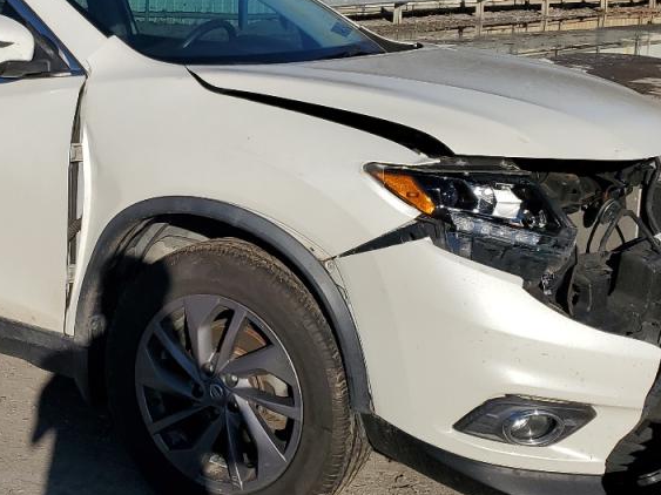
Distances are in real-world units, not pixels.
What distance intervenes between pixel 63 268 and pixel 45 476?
740mm

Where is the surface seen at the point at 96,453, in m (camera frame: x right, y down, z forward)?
(-0.79, 0.70, 3.96)

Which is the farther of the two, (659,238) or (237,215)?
(659,238)

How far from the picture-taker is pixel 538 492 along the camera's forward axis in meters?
3.06

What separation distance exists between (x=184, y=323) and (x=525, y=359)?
96cm

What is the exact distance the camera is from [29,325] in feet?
11.9

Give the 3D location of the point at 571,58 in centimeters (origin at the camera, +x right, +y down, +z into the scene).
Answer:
(386, -308, 1981)

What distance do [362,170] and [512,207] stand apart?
0.39 metres

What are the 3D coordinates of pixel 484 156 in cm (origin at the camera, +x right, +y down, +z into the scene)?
(38, -23, 305)

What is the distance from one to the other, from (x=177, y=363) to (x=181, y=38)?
3.68 ft

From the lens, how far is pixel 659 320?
3.46 metres

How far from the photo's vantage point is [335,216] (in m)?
3.08

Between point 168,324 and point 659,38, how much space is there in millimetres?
23937

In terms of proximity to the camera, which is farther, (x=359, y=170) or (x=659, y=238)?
(x=659, y=238)

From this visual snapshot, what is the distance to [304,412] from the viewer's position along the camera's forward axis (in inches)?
126

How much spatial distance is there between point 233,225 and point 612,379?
1.05 meters

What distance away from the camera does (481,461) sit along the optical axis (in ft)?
9.98

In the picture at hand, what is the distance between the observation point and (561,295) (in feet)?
10.2

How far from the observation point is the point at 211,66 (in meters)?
3.55

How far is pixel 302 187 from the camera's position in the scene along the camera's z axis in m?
3.12
